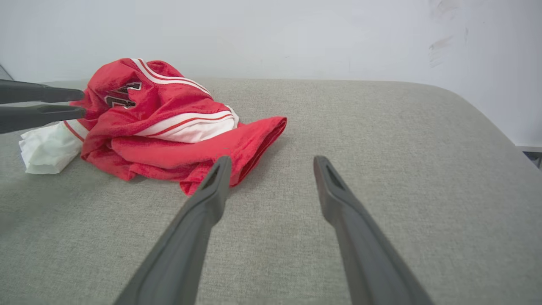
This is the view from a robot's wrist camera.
Input: Does the surface at (362, 51) or the surface at (245, 196) sit farther from the camera? Tell me briefly.
Output: The more distant is the surface at (362, 51).
Input: Which is nearer in depth, the surface at (116, 288) or the surface at (346, 35)? Tell me briefly.
Output: The surface at (116, 288) is the nearer one.
Input: How far back from the lens is the surface at (84, 147)? Tell me briefly.
Output: It's 241mm away.
Input: Camera distance of the surface at (196, 46)? Tell me briefly.
Output: The depth is 557mm.
Input: How far into the scene is the surface at (44, 180), counting from the camera? Tell me briefly.
Output: Around 229mm.
